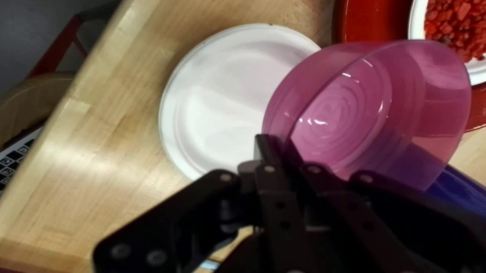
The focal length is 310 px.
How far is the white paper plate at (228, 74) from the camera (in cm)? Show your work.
True size ≈ 13.7 cm
Edge pixels: (179, 169), (268, 24)
Apparent size = √((268 − 179)² + (169 − 24)²) = 170 px
Depth = focal length × true size ÷ apparent size = 310 × 13.7 ÷ 170 = 25.0 cm
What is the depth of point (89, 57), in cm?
23.1
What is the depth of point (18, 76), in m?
1.120
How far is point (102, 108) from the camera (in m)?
0.250
